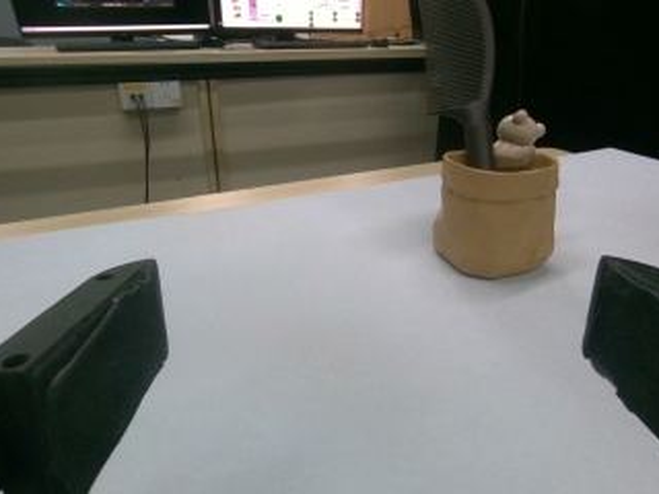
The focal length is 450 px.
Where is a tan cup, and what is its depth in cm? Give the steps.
Position in the image: (495, 221)
Endpoints: (439, 214), (555, 214)
Span in pixels = 555 - 439 = 116 px
Actual span: about 7.7 cm
Depth = focal length * actual span / span in pixels = 450 * 7.7 / 116 = 29.9 cm
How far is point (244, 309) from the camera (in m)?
0.279
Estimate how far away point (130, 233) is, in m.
0.369
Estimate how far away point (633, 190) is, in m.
0.480
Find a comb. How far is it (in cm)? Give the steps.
Position in the image: (458, 25)
Endpoints: (429, 84), (491, 84)
Span in pixels = 491 - 429 = 62 px
Actual span: about 4.4 cm
Depth = focal length * actual span / span in pixels = 450 * 4.4 / 62 = 31.9 cm
